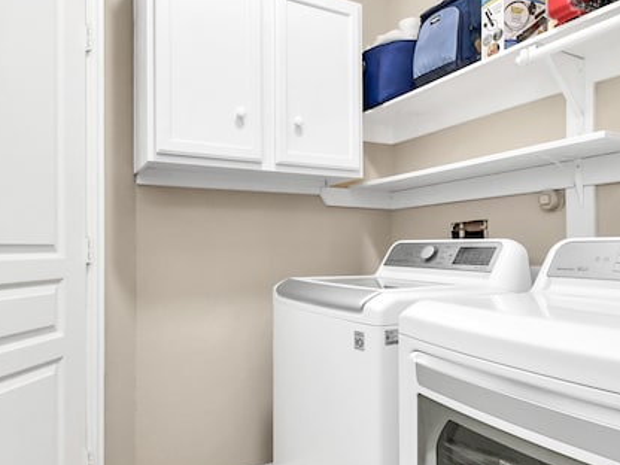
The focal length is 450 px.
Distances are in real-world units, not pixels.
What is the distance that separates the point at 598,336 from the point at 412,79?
1554 millimetres

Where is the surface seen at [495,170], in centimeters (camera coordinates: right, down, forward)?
(72, -24, 182)

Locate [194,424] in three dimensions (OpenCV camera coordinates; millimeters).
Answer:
(-507, 833, 1933)

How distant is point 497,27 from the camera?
1596 millimetres

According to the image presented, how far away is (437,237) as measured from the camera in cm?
218

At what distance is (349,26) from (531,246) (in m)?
1.17

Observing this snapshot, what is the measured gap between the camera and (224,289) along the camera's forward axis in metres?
2.01

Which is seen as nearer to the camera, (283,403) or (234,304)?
(283,403)

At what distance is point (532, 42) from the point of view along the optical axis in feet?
4.72

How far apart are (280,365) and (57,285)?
81cm

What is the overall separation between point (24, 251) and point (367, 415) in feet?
3.52

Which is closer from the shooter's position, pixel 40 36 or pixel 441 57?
pixel 40 36

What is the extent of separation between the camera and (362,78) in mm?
2137

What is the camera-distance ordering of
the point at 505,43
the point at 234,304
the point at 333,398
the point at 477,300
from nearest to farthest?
the point at 477,300 → the point at 333,398 → the point at 505,43 → the point at 234,304

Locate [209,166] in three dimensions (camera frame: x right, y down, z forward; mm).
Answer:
(-382, -249, 1667)

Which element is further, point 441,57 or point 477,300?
point 441,57

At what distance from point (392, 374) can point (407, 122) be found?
5.05ft

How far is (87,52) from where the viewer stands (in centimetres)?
152

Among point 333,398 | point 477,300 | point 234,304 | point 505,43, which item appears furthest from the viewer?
point 234,304

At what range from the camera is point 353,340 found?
1217mm

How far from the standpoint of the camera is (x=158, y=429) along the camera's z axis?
6.09 feet

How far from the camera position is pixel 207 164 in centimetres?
166

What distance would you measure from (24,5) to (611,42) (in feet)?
5.82
